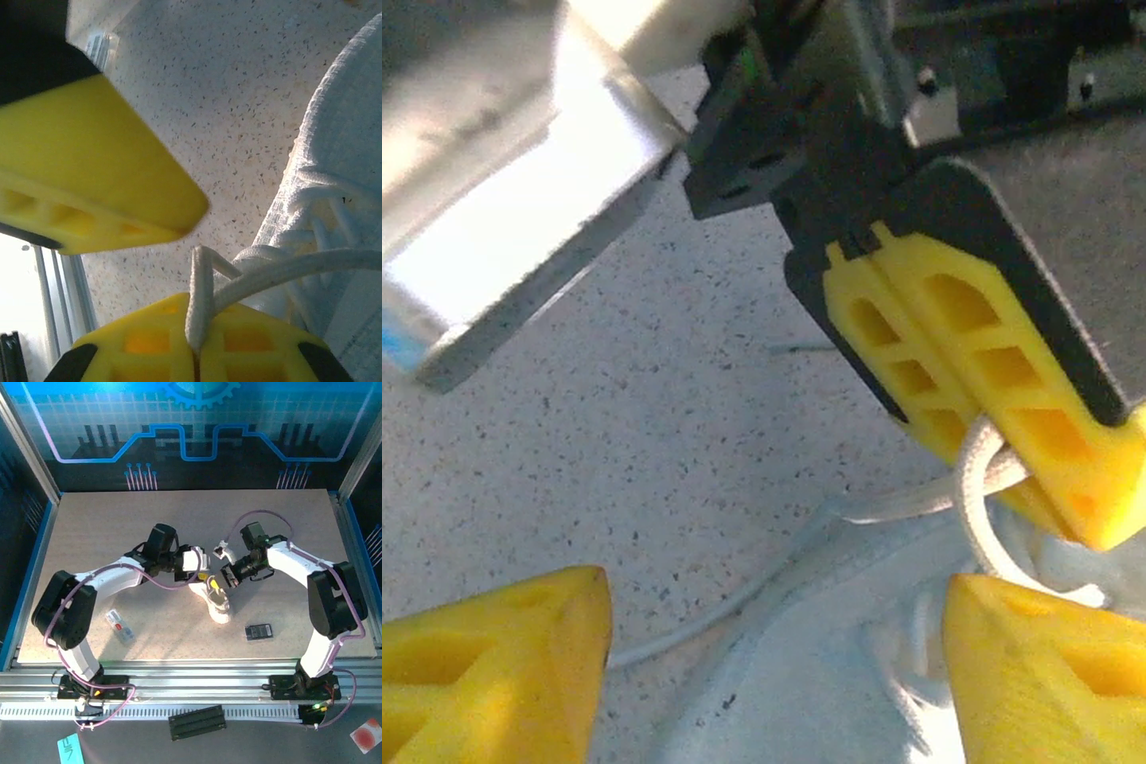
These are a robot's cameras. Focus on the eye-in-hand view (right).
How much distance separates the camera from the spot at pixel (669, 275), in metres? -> Approximately 0.316 m
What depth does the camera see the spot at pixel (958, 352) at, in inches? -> Approximately 3.6 in
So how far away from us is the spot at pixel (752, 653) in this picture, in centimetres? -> Approximately 21.4 cm
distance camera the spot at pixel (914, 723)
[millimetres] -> Approximately 155 mm
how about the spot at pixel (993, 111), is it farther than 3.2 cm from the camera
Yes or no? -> Yes
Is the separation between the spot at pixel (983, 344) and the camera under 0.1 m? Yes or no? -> Yes
